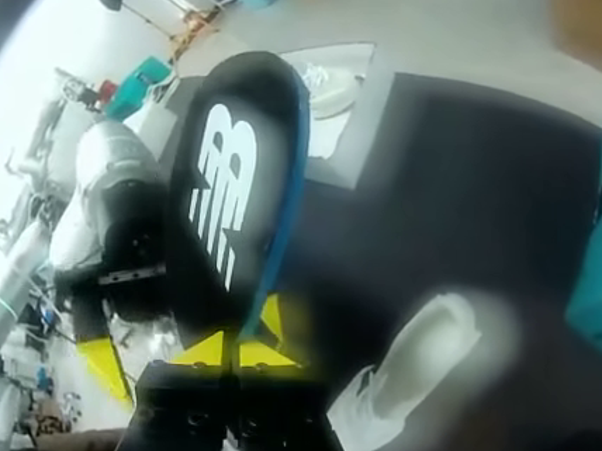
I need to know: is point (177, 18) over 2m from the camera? yes
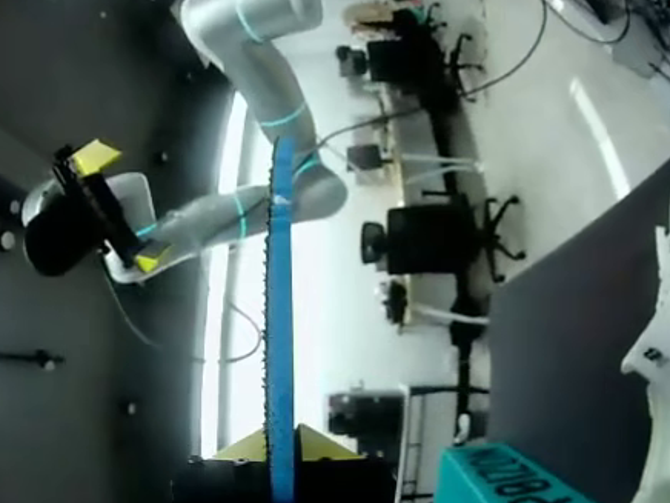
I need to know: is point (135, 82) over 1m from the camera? yes
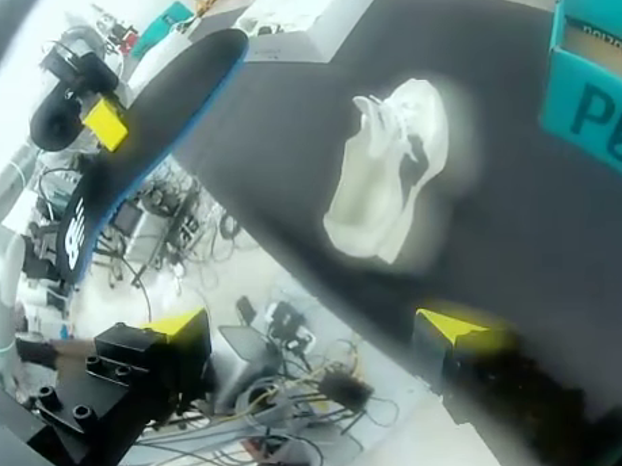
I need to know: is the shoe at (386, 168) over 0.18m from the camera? yes
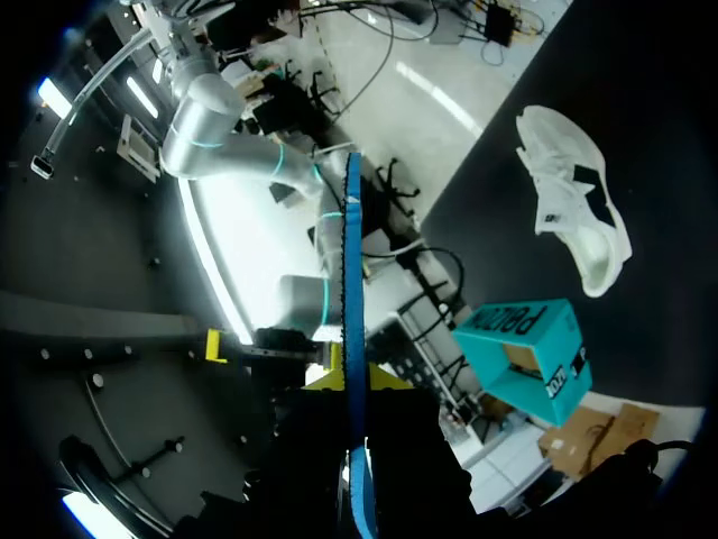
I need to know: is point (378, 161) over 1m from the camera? yes
